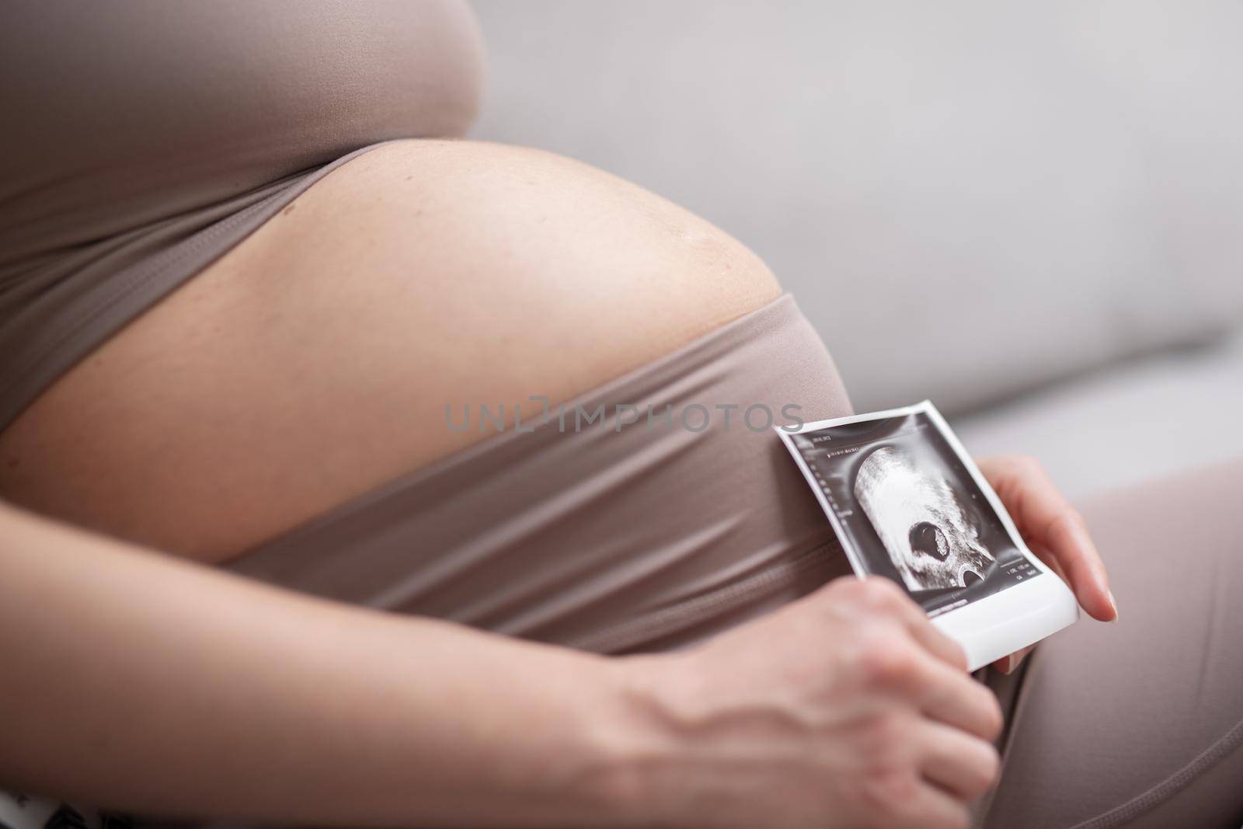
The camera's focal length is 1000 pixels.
Input: How far from the camera would you say the ultrasound photo seen at [910, 506] is?
Output: 38.4 cm
